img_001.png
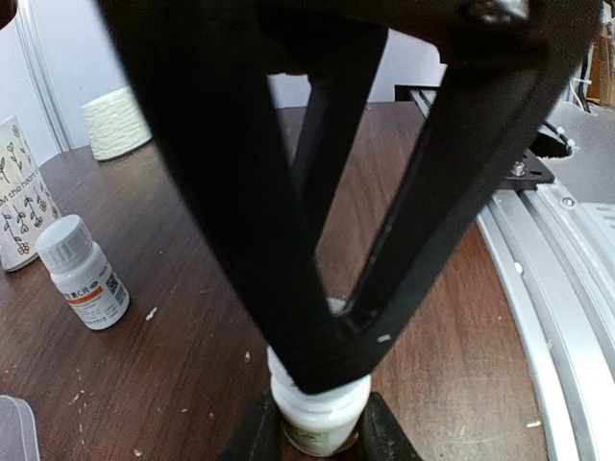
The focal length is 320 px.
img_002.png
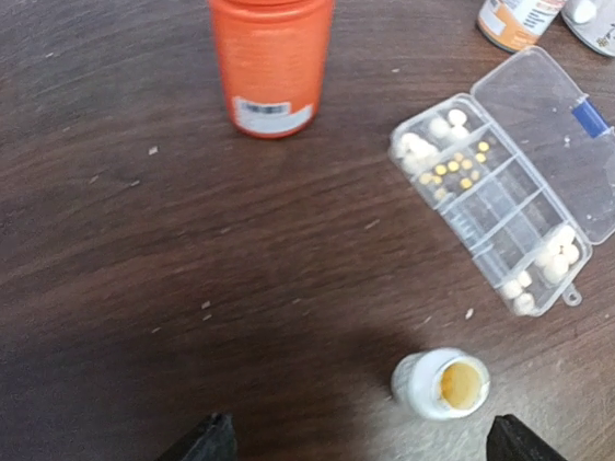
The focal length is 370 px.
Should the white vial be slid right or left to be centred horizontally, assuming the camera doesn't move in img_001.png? right
